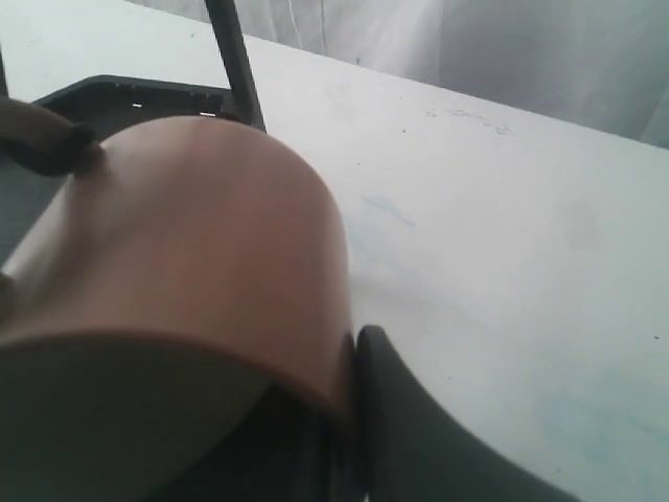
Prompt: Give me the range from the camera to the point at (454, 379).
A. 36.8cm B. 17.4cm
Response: A. 36.8cm

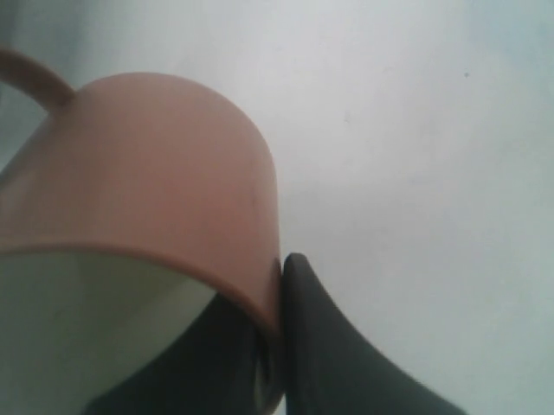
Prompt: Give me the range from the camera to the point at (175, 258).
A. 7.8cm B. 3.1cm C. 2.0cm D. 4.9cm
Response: A. 7.8cm

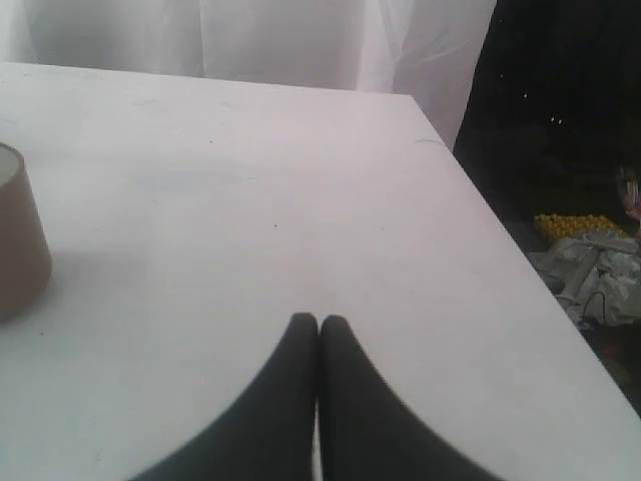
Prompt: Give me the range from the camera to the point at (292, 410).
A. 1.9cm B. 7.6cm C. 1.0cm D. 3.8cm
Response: B. 7.6cm

